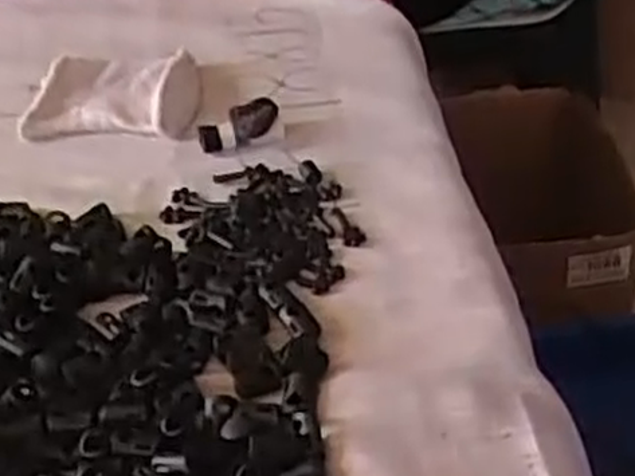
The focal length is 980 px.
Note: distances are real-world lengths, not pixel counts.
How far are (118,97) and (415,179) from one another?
188 millimetres

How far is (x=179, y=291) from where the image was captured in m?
0.47

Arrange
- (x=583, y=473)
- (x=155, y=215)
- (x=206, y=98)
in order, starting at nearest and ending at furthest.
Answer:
(x=583, y=473), (x=155, y=215), (x=206, y=98)

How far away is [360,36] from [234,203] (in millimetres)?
149

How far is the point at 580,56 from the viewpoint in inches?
44.36

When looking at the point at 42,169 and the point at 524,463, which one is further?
the point at 42,169

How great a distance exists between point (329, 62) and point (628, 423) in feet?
1.15

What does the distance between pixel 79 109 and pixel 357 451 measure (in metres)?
0.28

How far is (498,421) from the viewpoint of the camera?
0.40 meters

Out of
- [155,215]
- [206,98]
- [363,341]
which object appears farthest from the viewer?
[206,98]

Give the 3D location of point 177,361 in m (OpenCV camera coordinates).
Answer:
(-0.060, 0.053, 0.427)

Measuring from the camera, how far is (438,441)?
39.5 centimetres

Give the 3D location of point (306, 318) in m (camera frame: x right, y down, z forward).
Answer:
(-0.005, 0.036, 0.443)

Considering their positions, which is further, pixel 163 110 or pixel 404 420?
pixel 163 110

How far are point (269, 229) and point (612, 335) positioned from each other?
13.13 inches

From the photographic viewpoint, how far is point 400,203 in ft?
1.62

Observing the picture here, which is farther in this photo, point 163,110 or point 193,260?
point 163,110

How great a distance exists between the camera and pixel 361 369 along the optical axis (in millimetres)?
419

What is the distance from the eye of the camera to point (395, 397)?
0.41 meters

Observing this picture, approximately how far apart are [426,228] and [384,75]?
127 millimetres

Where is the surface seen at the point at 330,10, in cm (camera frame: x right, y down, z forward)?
(0.9, -14.0, 60.5)

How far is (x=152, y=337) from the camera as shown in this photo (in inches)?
17.08

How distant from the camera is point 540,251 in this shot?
0.75 meters
